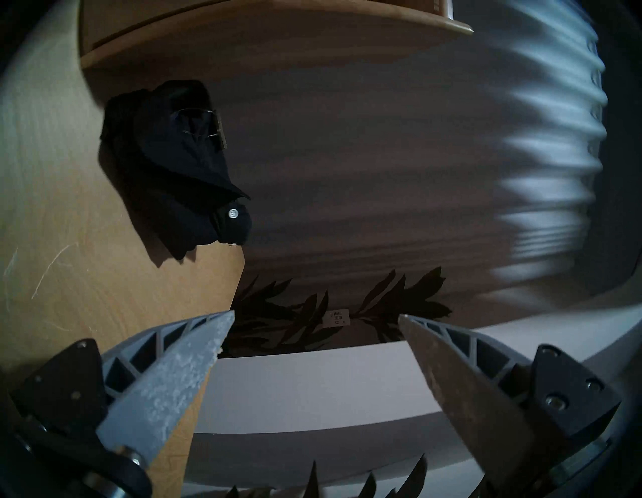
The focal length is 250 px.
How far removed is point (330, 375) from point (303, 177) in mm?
688

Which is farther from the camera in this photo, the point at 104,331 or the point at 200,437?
the point at 200,437

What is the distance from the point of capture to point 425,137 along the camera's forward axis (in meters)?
0.879

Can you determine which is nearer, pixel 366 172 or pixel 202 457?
pixel 202 457

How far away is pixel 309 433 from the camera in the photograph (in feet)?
1.897

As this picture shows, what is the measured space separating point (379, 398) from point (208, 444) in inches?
19.53

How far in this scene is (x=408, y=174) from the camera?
95.3cm

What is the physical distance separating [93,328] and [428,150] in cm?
106.5

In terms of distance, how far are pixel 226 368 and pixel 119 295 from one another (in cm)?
57.5

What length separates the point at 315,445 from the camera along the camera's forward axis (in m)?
0.598

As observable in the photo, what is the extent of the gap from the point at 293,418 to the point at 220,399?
220 millimetres

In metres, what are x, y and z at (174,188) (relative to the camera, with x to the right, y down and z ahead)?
(-0.177, -0.072, 0.288)

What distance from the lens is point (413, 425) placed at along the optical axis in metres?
0.587

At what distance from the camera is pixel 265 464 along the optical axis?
0.632 meters

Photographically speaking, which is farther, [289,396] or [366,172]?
[366,172]

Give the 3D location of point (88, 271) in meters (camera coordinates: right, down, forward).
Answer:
(-0.230, 0.025, 0.210)

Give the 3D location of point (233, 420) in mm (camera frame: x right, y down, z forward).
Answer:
(-230, 473, 609)

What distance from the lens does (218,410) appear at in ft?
2.067

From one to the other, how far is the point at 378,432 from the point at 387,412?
6.2 centimetres

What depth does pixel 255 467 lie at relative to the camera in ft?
2.096

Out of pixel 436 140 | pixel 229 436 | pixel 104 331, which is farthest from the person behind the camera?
pixel 436 140

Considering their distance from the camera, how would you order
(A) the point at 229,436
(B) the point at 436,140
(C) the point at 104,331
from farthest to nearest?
(B) the point at 436,140 → (A) the point at 229,436 → (C) the point at 104,331

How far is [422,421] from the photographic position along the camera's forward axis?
583 millimetres
